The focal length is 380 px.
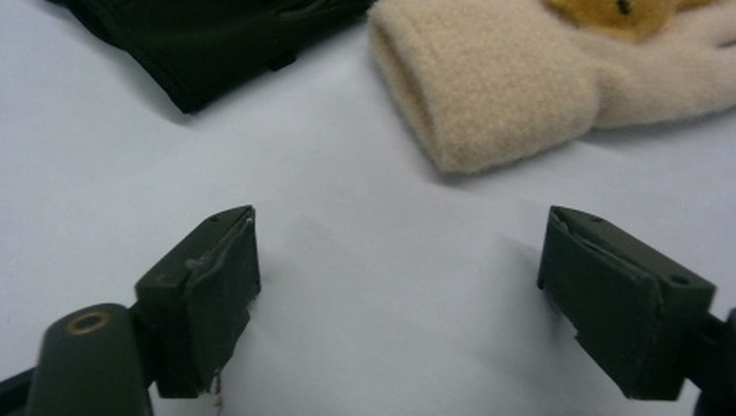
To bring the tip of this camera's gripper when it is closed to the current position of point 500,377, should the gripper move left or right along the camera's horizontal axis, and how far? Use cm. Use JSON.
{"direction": "right", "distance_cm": 2.6}

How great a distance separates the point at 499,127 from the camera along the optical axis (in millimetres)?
110

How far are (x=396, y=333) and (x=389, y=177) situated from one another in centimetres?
4.9

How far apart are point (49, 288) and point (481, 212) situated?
0.130 m

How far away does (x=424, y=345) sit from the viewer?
0.101 metres

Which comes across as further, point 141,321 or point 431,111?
point 431,111

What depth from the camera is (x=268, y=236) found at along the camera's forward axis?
0.115 meters

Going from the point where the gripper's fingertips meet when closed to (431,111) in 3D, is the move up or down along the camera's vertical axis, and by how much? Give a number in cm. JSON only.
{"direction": "up", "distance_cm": 3.6}

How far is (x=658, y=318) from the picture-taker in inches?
2.33

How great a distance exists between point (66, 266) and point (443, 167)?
117 millimetres

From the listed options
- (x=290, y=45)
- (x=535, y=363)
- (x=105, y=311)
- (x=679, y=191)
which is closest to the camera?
(x=105, y=311)

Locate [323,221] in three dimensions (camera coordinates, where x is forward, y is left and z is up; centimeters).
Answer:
(11.7, 1.4, -0.4)

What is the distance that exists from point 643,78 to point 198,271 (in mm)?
146

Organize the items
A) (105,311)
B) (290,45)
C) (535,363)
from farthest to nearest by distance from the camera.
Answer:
1. (290,45)
2. (535,363)
3. (105,311)

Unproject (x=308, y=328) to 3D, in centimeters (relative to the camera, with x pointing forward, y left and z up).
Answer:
(10.3, 1.6, -3.3)

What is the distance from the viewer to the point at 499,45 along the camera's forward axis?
0.119 meters

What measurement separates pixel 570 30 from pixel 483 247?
0.085 metres

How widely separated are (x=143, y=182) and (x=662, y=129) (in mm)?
183

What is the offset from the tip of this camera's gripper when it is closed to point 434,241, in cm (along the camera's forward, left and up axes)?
(0.2, -1.2, -0.4)

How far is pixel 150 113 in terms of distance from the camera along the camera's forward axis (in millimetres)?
136

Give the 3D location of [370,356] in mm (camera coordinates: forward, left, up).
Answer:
(100, -1, -39)

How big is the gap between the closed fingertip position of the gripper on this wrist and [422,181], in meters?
0.021

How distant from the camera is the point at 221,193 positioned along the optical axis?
0.398 ft

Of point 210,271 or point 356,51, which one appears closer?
point 210,271

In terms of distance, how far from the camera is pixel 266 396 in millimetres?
95

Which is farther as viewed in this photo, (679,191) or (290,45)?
(290,45)

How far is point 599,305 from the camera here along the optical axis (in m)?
0.071
